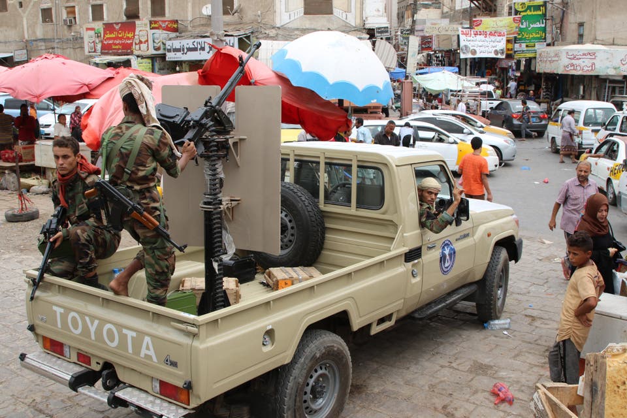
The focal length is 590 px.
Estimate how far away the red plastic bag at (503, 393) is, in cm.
505.5
